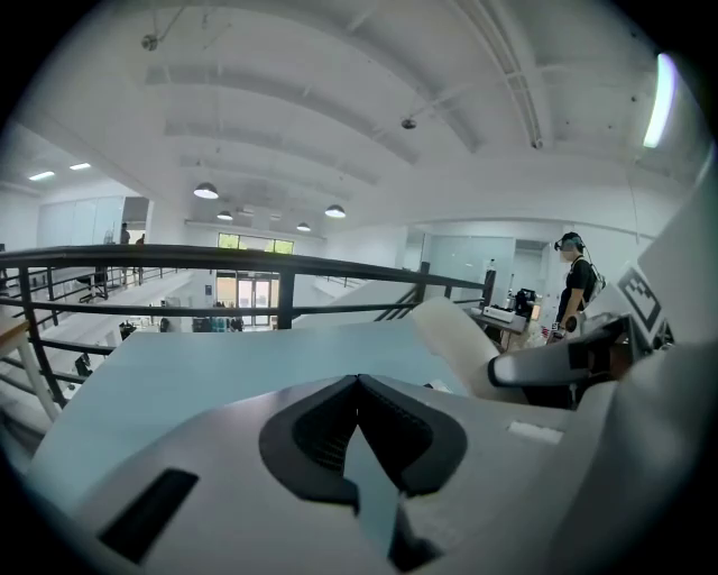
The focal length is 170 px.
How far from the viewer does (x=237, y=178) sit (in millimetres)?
3983

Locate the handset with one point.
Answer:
[456,336]

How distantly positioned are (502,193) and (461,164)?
1121mm

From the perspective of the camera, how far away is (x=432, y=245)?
5208 millimetres

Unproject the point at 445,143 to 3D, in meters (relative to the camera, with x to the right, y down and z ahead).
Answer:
(1.732, -2.850, 2.500)

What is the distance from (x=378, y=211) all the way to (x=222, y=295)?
23.985 ft

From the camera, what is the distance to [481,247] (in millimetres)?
3958

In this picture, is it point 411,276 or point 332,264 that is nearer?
point 332,264

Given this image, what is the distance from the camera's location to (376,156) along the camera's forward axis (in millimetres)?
3411

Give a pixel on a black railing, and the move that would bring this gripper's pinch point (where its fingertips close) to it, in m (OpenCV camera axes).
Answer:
(279, 262), offset (-0.311, -0.154, 0.513)

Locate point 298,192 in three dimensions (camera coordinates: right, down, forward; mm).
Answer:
(-1991, -3248, 5146)

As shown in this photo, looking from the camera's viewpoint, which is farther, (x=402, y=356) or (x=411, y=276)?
(x=411, y=276)

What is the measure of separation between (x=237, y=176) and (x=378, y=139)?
13.885 ft

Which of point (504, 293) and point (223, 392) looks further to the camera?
point (504, 293)

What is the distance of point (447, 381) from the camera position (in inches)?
16.44

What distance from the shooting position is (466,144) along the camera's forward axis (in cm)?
224.1

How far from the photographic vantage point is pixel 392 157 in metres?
3.380

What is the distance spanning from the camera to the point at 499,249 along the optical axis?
3.551 metres

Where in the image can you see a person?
[576,282]

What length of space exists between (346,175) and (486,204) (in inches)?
142.15
